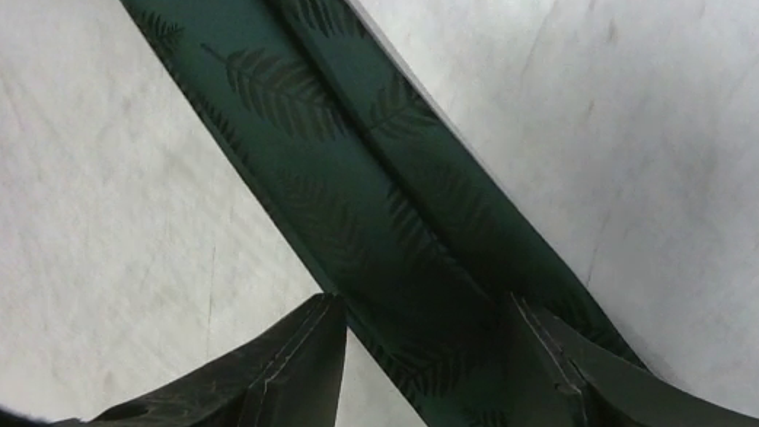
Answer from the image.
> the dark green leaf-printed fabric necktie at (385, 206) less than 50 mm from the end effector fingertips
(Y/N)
Y
